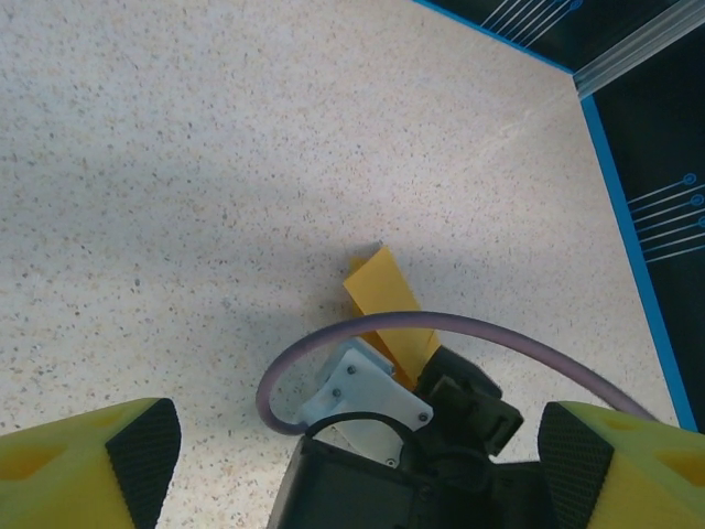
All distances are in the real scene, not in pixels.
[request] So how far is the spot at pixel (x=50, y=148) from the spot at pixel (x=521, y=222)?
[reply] That's roughly 50.9 centimetres.
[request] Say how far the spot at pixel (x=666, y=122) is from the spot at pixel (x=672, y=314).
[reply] About 32.4 centimetres apart.
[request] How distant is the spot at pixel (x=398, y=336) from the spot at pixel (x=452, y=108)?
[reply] Around 32.9 centimetres, point to point.
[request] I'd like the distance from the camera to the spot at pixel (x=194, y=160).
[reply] 35.1 centimetres, roughly.
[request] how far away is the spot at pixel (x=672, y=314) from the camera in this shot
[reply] Close to 69.8 centimetres.
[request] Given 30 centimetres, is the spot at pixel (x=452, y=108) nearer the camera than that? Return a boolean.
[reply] False
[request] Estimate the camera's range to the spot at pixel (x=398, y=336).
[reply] The depth is 38.9 centimetres.
